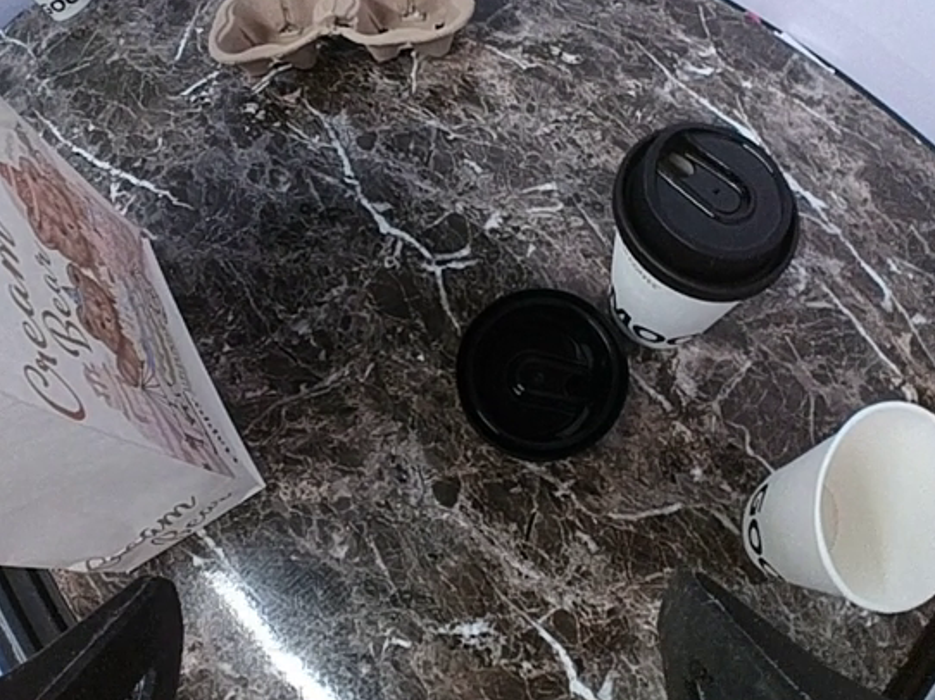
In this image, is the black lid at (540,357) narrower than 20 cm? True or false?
true

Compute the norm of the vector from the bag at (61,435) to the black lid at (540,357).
Around 23.5 cm, point to point.

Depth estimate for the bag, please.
That's 16.4 cm.

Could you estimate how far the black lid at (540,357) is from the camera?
Depth: 31.3 cm.

